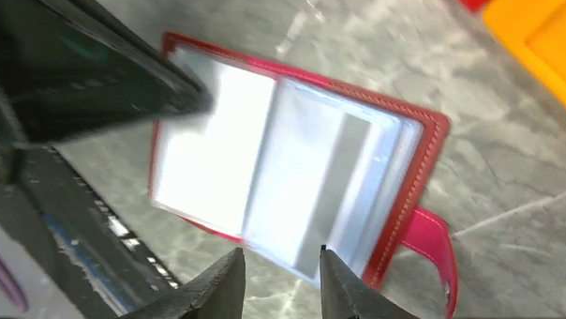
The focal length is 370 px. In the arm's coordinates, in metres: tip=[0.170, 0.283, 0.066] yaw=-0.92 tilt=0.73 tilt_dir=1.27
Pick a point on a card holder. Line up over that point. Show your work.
Card holder: at (323, 161)
Spot straight below the gripper: (327, 224)
Error right in the picture ≈ -0.003 m
Error up in the picture ≈ 0.032 m
Picture right, in the arm's axes = (cos(yaw), sin(yaw)) = (cos(-0.92), sin(-0.92)) = (0.606, -0.796)
Picture up, in the arm's axes = (-sin(yaw), cos(yaw)) = (0.796, 0.606)
Move = error right × picture right + error up × picture up = -0.003 × (0.606, -0.796) + 0.032 × (0.796, 0.606) = (0.024, 0.022) m
New position = tip + move = (0.170, 0.283) + (0.024, 0.022) = (0.194, 0.305) m
Distance to move = √(0.024² + 0.022²) = 0.033 m
Lined up to begin with (within 0.02 m)? 0.033 ≥ 0.02, so no
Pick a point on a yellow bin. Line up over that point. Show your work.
Yellow bin: at (541, 23)
Spot straight below the gripper: (327, 224)
Error right in the picture ≈ 0.077 m
Error up in the picture ≈ 0.082 m
Picture right, in the arm's axes = (cos(yaw), sin(yaw)) = (cos(-0.92), sin(-0.92)) = (0.606, -0.796)
Picture up, in the arm's axes = (-sin(yaw), cos(yaw)) = (0.796, 0.606)
Move = error right × picture right + error up × picture up = 0.077 × (0.606, -0.796) + 0.082 × (0.796, 0.606) = (0.112, -0.012) m
New position = tip + move = (0.170, 0.283) + (0.112, -0.012) = (0.282, 0.271) m
Distance to move = √(0.112² + (-0.012)²) = 0.113 m
Lined up to begin with (within 0.02 m)? 0.113 ≥ 0.02, so no
